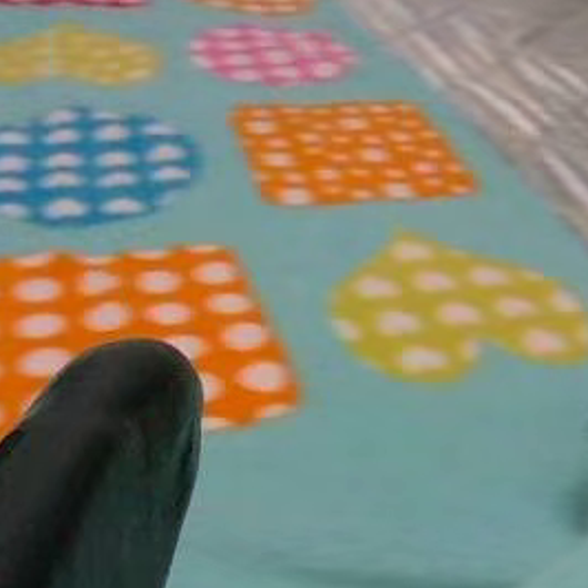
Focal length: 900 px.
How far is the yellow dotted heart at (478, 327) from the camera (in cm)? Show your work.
Actual span: about 12.6 cm
Edges: (338, 285), (584, 359)
Apparent span = sqrt((584 - 338)^2 + (359 - 285)^2) = 257 px
Distance = focal length * actual span / apparent span = 900 * 12.6 / 257 = 44.1 cm
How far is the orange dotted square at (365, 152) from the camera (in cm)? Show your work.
Actual span: about 13.7 cm
Edges: (247, 156), (455, 150)
Apparent span = sqrt((455 - 247)^2 + (156 - 150)^2) = 208 px
Distance = focal length * actual span / apparent span = 900 * 13.7 / 208 = 59.3 cm
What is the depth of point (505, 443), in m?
0.369
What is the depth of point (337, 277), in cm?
45.7
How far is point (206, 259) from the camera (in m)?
0.456
